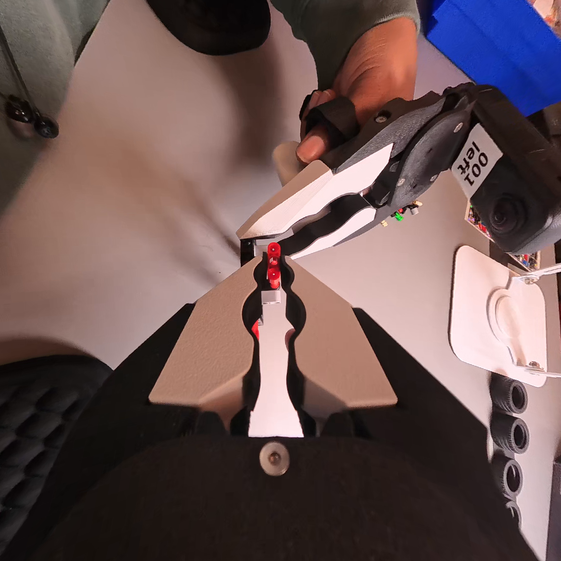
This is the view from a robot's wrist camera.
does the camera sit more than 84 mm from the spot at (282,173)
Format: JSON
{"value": true}
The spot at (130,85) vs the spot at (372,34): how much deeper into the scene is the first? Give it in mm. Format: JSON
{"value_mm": 61}
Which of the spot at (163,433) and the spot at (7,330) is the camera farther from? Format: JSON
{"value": "spot at (7,330)"}
